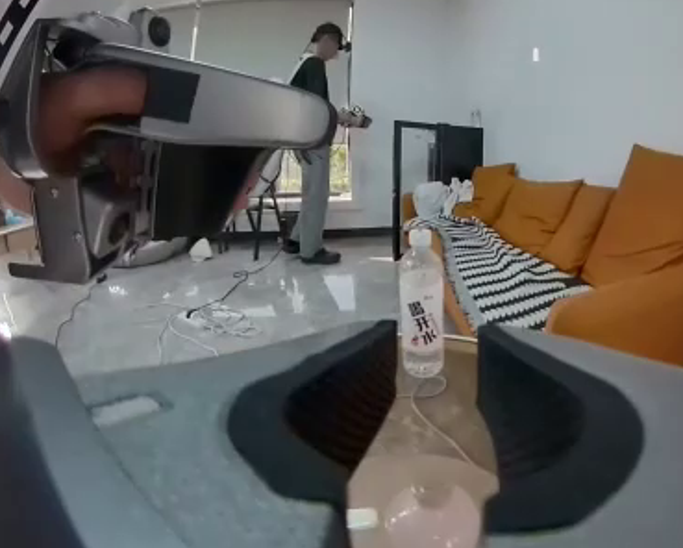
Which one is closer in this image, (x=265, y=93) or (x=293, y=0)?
(x=265, y=93)

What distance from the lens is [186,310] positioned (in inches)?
69.49

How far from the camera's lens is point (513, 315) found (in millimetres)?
694

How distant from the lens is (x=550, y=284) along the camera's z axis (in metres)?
0.776

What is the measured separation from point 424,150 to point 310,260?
52.28 inches

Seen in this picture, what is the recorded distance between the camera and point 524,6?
921 mm

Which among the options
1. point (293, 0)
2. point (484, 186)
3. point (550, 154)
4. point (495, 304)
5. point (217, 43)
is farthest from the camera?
point (217, 43)

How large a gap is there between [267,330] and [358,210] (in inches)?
68.34

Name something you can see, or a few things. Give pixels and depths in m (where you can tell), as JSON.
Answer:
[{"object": "desk", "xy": [471, 452]}, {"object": "bottle", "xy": [419, 319], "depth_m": 0.413}, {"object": "small container", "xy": [435, 528]}]

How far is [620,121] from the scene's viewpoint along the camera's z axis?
1.993 ft

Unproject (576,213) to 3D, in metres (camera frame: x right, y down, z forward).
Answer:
(0.897, -0.183, 0.809)

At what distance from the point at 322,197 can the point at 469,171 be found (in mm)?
1222

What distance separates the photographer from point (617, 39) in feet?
1.522

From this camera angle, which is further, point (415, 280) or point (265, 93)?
point (415, 280)

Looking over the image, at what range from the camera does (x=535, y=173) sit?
1267 mm

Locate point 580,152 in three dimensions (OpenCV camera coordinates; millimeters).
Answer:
(1092, -510, 882)

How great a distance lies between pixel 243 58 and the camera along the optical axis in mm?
2534

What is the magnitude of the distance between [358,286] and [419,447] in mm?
1645
